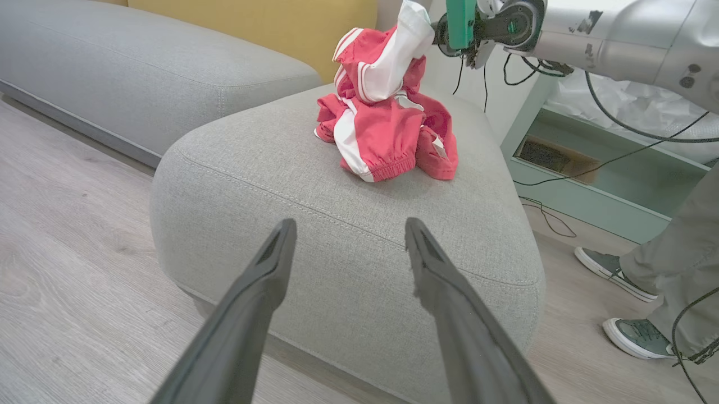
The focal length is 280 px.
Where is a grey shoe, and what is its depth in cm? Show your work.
Pixel: (635, 335)
Edges: (638, 357), (639, 319)
Span in pixels = sqrt((639 - 638)^2 + (357 - 319)^2) = 38 px
True span: about 10.0 cm
Distance = focal length * true span / span in pixels = 280 * 10.0 / 38 = 73.7 cm
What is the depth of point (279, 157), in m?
0.375
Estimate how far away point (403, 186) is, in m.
0.375
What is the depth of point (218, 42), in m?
0.877
